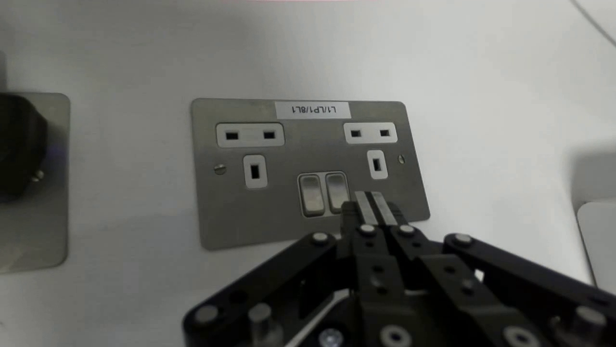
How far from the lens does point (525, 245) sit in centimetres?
23.8

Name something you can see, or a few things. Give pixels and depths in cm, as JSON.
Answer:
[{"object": "grey double socket plate", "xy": [231, 212], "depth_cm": 17.8}, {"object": "white wall", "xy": [145, 58], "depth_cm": 18.7}]

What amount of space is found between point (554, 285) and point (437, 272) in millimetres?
34

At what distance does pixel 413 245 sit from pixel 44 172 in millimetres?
170

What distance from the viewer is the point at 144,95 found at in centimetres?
18.1

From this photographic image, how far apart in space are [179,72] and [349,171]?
0.385ft

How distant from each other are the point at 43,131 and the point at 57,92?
0.080 feet

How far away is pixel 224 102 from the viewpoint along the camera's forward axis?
194 millimetres

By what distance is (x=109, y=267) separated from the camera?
155mm

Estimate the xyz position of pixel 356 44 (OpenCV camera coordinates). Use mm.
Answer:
(38, -93, 237)

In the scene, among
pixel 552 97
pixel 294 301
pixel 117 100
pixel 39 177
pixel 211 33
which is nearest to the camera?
pixel 294 301

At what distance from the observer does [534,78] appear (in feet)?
0.95

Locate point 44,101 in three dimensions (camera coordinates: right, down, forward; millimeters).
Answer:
(-130, -36, 165)

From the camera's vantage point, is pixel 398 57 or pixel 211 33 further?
pixel 398 57

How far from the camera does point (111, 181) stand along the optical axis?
0.17 m

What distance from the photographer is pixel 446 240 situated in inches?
4.69

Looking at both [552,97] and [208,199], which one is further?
[552,97]

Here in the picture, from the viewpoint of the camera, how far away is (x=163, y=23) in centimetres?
19.5
